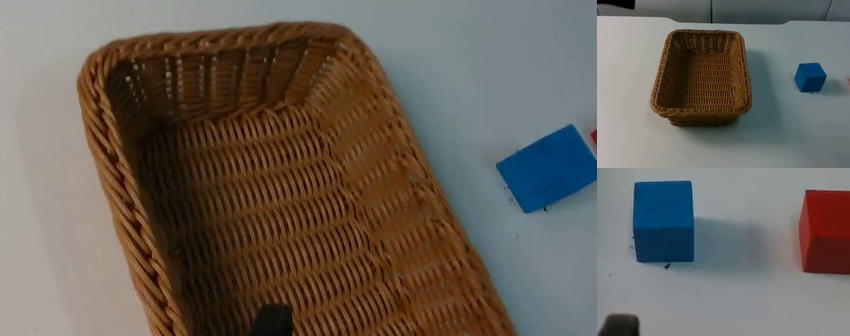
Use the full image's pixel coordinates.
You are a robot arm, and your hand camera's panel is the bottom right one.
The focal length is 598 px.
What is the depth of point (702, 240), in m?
0.521
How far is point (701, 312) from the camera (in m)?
0.476
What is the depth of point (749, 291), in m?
0.487
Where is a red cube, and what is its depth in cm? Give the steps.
Pixel: (837, 230)
Edge pixels: (836, 273), (837, 191)
Apparent size = √((837 - 836)² + (273 - 191)²) = 82 px
True size ≈ 6.7 cm
Depth = focal length × true size / apparent size = 598 × 6.7 / 82 = 48.9 cm
